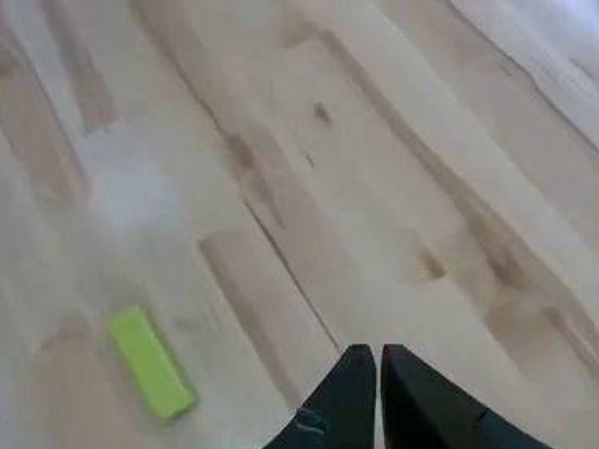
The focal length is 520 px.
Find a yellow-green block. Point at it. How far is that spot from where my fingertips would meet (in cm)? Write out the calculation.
Where the fingertips would meet: pixel (386, 372), depth: about 10.9 cm
Yellow-green block: pixel (168, 392), depth: about 31.3 cm
Ahead = object depth - fingertip depth = 31.3 - 10.9 = 20.4 cm
Right of the fingertips: about -11.2 cm
Down from the fingertips: about 4.7 cm
Distance = sqrt(ahead^2 + right^2 + down^2) = sqrt(20.4^2 + (-11.2)^2 + 4.7^2) = 23.7 cm
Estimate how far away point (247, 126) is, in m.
0.390
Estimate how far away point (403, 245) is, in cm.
35.1
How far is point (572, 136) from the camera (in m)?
0.370
